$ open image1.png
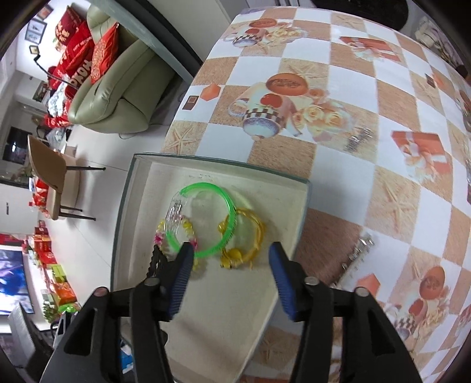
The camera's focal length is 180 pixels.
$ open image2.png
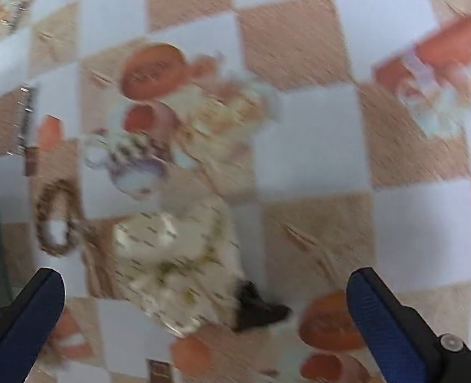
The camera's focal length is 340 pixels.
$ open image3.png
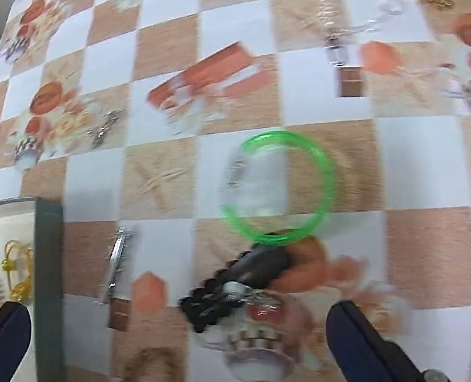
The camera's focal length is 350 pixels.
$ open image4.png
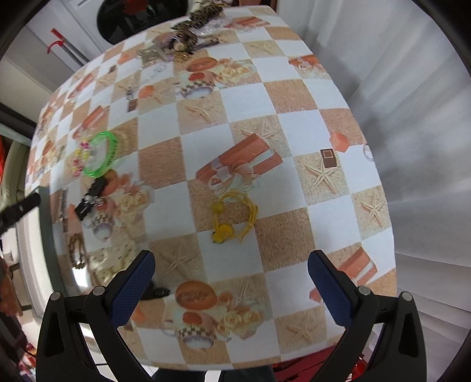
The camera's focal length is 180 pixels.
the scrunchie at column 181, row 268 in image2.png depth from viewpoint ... 18 centimetres.
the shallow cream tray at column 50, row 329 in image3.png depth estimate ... 25 centimetres.
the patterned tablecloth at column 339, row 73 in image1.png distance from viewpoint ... 15 centimetres.
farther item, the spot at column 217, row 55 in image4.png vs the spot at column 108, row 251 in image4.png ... The spot at column 217, row 55 in image4.png.
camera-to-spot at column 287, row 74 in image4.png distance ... 23 centimetres.
